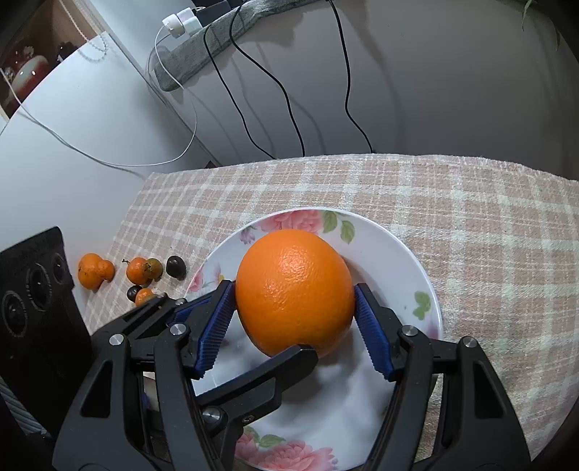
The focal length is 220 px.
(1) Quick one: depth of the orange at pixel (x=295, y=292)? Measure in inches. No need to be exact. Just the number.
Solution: 4
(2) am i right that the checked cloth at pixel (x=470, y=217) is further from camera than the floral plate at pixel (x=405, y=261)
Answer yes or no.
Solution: yes
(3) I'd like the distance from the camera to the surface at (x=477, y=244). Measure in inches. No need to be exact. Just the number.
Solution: 5
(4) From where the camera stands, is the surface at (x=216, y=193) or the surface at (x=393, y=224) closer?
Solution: surface at (x=393, y=224)
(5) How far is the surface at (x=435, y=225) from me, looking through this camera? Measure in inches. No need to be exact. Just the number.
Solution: 6
